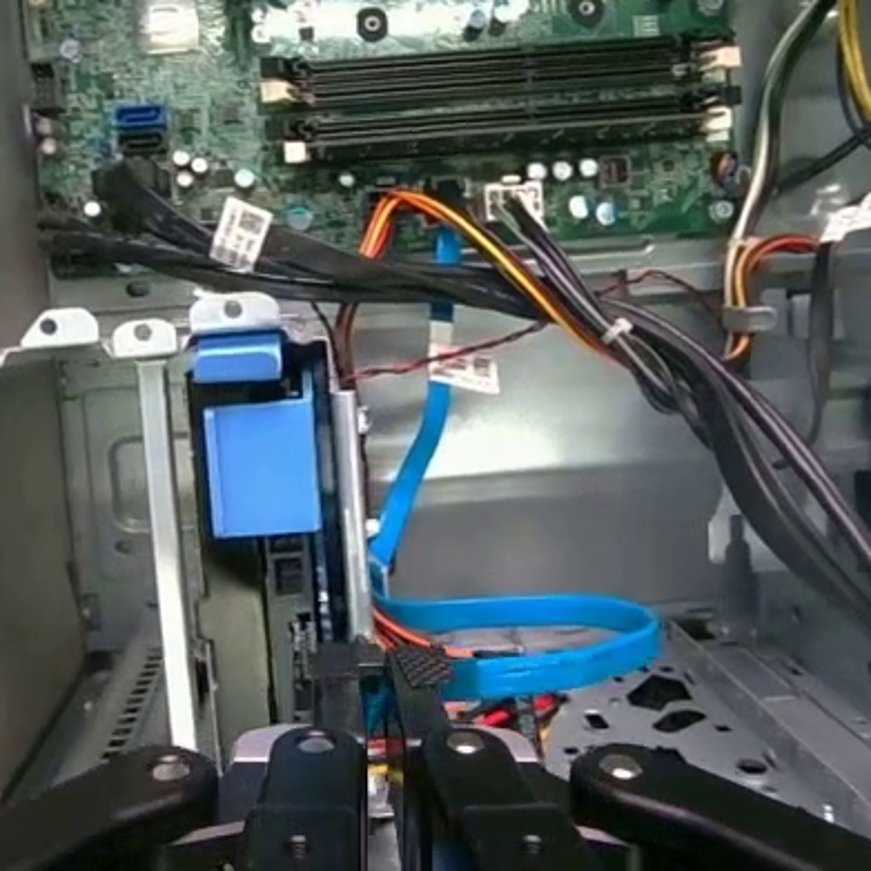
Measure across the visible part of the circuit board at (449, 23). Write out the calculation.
Physical size ≈ 24.4 cm
Endpoints: (25, 23), (727, 23)
Size in the image = 727 - 25 = 702 px
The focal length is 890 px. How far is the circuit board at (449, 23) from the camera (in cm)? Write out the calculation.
Distance from the camera = focal length · physical size / size in the image = 890 · 24.4 / 702 = 30.9 cm
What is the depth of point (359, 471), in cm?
18.7
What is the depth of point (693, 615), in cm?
33.4
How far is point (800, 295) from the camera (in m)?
0.268
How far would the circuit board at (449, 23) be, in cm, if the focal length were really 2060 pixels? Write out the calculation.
Distance from the camera = focal length · physical size / size in the image = 2060 · 24.4 / 702 = 71.6 cm
